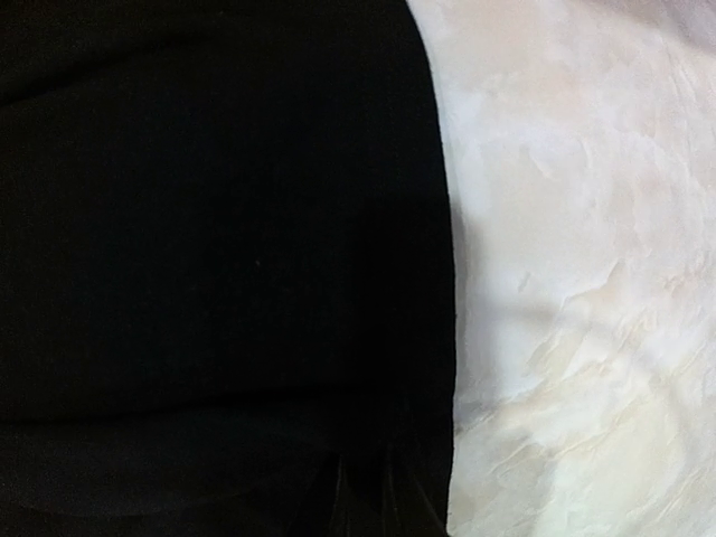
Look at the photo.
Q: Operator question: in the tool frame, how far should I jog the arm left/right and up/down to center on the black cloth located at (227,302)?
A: left 3.9 cm, then up 3.4 cm
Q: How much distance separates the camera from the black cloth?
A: around 10.5 cm
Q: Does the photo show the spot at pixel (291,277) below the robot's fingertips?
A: no
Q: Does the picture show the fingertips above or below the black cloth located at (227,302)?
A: below
